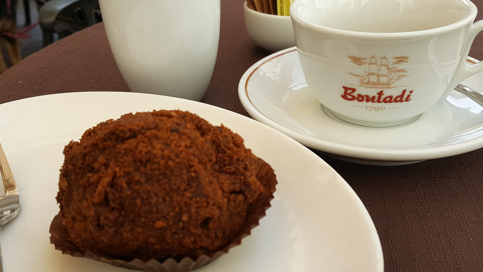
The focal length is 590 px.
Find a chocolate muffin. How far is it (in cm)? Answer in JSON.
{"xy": [158, 188], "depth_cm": 23.2}
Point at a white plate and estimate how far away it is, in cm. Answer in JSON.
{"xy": [364, 143], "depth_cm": 29.8}
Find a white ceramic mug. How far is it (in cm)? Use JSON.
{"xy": [388, 48], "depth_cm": 28.4}
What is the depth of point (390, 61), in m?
0.288
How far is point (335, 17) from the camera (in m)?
0.353
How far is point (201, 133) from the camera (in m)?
0.254
